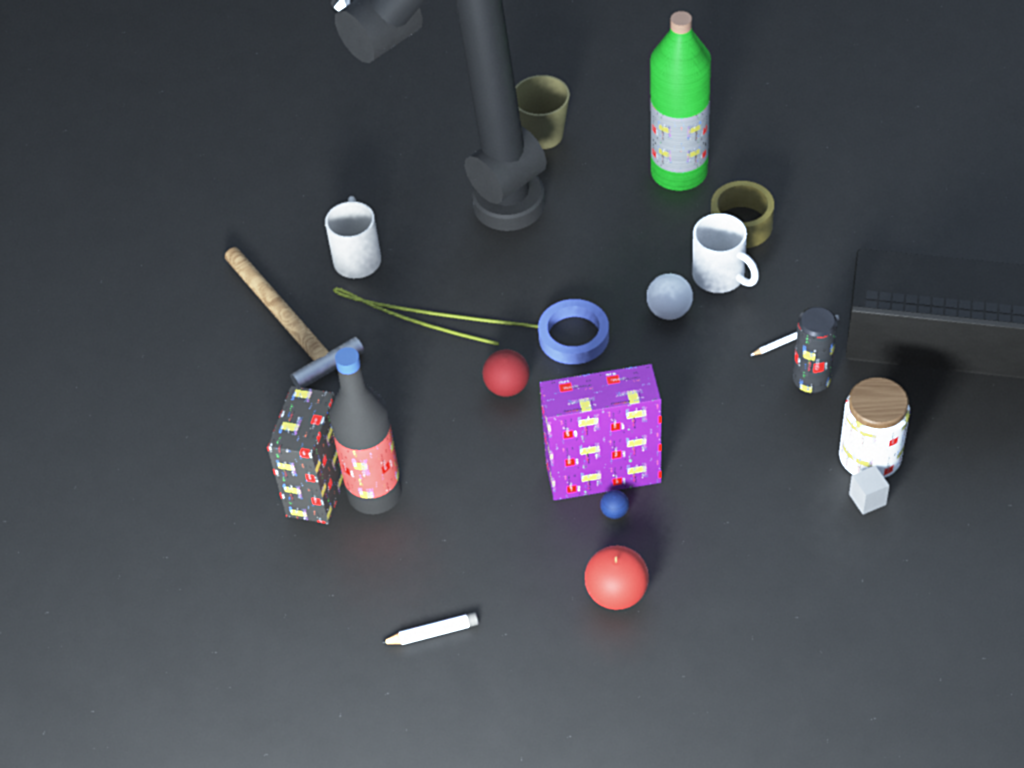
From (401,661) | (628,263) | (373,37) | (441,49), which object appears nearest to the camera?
(401,661)

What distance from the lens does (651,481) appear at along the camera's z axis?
263.5 cm

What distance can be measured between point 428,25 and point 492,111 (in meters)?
0.515

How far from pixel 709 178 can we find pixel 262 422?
79.7 centimetres

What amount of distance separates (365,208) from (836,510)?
2.733 feet

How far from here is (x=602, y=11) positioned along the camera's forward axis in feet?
10.603

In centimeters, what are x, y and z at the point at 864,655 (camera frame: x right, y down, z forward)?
(45.1, 34.7, 246.0)

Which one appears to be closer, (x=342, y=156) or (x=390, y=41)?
(x=390, y=41)

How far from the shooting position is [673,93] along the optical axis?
2.812 m

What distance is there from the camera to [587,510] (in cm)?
262.1

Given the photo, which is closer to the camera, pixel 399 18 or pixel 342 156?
pixel 399 18

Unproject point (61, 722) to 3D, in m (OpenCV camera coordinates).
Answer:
(-0.579, 0.435, 2.470)

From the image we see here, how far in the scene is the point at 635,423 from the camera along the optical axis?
8.279ft

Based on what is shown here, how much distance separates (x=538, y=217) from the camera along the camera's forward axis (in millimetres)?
2948

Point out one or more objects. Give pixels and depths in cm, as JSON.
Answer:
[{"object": "ball", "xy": [614, 504], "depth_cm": 258.2}, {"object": "mug", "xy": [721, 254], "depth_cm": 277.4}]

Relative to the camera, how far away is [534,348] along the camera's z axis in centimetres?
279.9

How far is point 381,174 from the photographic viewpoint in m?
3.031

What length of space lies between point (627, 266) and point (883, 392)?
1.635 ft
